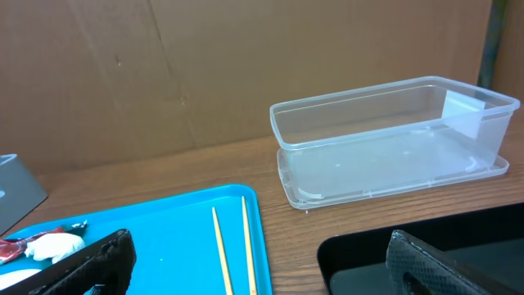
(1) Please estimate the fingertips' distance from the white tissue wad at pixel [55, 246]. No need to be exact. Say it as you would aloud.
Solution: Thirty-eight centimetres.
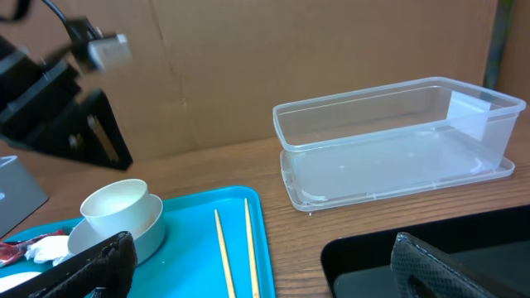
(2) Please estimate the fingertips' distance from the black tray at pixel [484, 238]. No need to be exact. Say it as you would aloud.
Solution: Thirty centimetres.
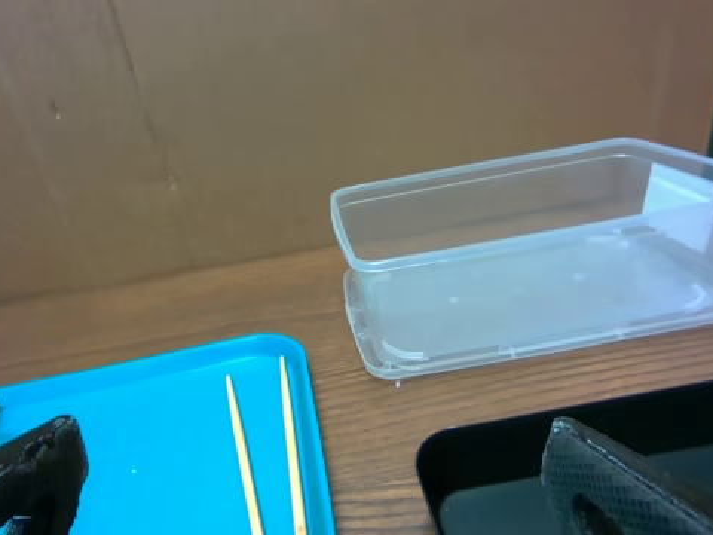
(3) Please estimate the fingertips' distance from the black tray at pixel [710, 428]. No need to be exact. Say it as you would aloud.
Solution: Thirty centimetres.
